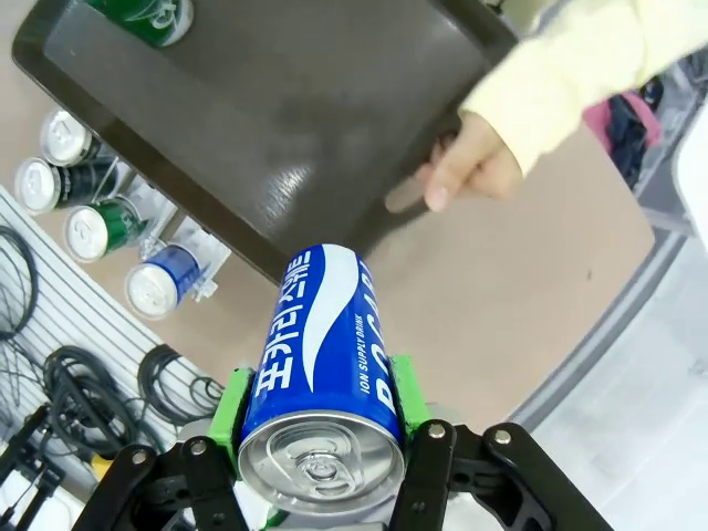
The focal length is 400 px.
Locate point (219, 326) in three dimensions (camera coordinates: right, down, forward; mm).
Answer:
(-171, 67, 491)

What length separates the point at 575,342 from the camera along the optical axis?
1.819 ft

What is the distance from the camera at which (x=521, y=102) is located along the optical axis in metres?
0.258

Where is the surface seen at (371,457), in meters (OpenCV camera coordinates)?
(0.005, 0.053, 0.108)

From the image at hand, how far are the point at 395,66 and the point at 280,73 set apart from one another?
0.097 metres

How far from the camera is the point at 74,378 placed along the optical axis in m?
0.612

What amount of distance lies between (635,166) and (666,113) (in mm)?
450

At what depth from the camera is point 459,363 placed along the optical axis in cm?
53.9

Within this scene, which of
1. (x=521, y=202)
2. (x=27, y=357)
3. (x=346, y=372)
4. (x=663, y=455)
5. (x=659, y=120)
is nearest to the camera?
(x=346, y=372)

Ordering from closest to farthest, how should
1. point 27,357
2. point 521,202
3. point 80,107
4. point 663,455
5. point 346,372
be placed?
point 346,372
point 80,107
point 521,202
point 27,357
point 663,455

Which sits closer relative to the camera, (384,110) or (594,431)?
(384,110)

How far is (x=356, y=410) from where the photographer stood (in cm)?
10.3

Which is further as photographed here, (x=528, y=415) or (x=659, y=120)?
(x=528, y=415)

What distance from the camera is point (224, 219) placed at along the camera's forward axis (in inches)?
12.62

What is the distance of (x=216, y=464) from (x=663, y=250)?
211.1cm

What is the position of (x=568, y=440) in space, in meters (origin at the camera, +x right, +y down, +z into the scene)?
(0.906, 0.708, 1.445)

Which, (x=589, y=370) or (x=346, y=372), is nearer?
(x=346, y=372)

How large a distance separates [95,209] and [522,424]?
1.845m

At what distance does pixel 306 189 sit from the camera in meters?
0.333

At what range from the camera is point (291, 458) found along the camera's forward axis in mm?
106

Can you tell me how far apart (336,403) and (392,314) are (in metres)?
0.409

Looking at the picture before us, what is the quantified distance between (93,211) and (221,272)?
0.191 m

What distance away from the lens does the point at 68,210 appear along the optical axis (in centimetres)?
43.1
